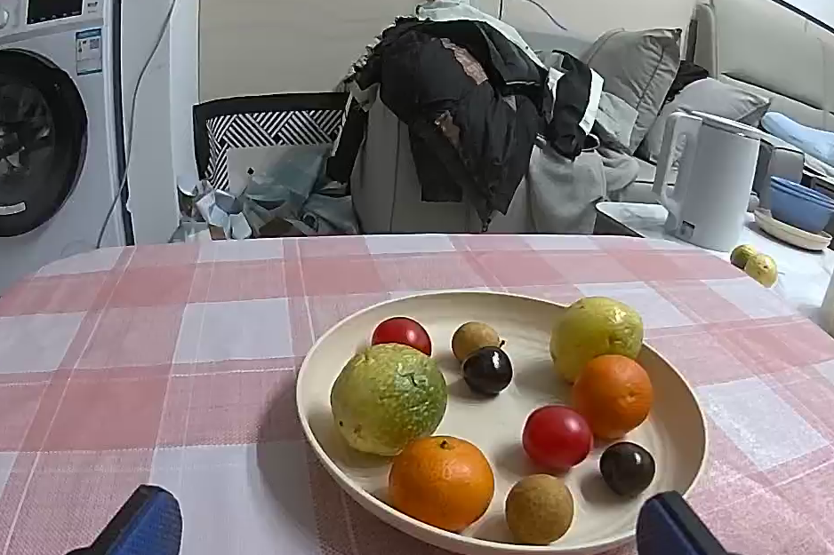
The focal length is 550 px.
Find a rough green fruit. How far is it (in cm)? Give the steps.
Pixel: (389, 395)
Endpoints: (337, 426), (437, 368)
Apparent size = sqrt((437 - 337)^2 + (426 - 368)^2) = 116 px
Real size ≈ 4.7 cm
Depth = focal length * real size / apparent size = 550 * 4.7 / 116 = 22.3 cm
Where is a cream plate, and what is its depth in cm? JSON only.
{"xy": [489, 423], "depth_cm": 26.4}
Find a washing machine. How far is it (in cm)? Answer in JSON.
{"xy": [14, 70], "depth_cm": 93.1}
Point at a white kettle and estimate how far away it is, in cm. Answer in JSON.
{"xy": [716, 151], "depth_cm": 75.2}
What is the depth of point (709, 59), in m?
1.71
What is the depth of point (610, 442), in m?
0.25
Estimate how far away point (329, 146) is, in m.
1.74
